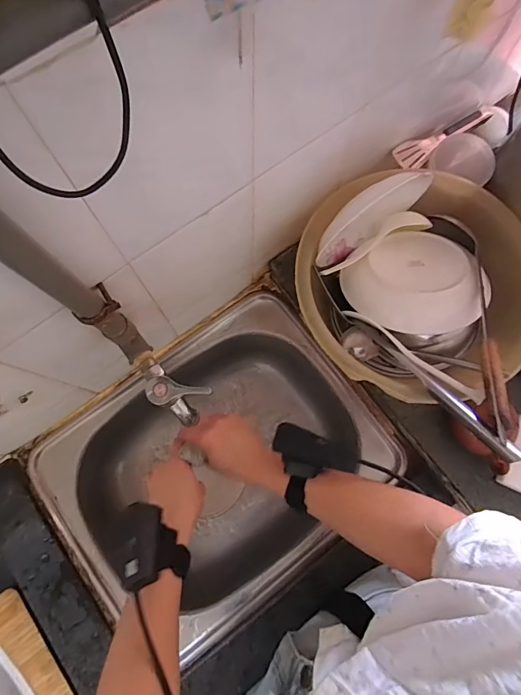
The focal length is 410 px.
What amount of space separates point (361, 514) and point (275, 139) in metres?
0.366

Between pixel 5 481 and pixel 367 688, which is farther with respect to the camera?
pixel 5 481

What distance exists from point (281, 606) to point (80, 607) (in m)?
0.272

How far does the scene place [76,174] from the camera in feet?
0.867

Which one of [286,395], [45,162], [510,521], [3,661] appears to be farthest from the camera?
[286,395]

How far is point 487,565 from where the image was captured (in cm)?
27.4

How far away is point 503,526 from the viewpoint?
12.45 inches

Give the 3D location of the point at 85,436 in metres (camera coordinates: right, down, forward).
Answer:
(-0.273, 0.139, 0.633)

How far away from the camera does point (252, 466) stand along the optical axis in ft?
1.572

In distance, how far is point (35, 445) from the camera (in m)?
0.622

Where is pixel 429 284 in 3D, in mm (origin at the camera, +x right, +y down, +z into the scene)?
(220, -82, 531)

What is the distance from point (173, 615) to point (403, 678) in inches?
8.02

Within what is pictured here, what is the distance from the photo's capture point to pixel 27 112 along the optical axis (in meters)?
0.215

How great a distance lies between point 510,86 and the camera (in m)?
0.615

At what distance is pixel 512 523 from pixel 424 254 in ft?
1.163

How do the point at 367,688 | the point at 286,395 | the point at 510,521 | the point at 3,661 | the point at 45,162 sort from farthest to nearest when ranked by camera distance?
the point at 286,395 → the point at 3,661 → the point at 510,521 → the point at 367,688 → the point at 45,162

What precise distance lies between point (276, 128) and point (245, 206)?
0.099 metres

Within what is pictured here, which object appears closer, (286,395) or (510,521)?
(510,521)

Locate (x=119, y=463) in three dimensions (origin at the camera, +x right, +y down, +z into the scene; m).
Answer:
(-0.263, 0.218, 0.761)

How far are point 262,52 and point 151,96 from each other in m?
0.091

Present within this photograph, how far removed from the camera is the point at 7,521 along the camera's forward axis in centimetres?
57.5

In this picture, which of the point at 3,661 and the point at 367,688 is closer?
the point at 367,688

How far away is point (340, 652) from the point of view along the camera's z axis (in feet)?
1.268
